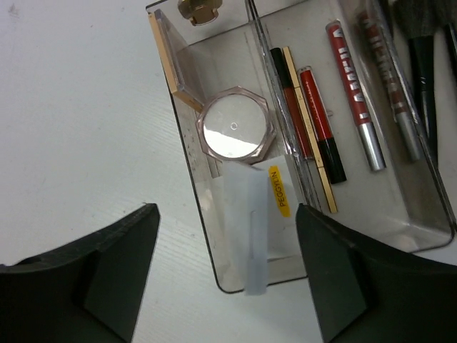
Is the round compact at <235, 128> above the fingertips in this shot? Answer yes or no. Yes
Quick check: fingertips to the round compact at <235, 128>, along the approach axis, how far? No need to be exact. 4 inches
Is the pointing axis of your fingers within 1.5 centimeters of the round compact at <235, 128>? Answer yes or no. No
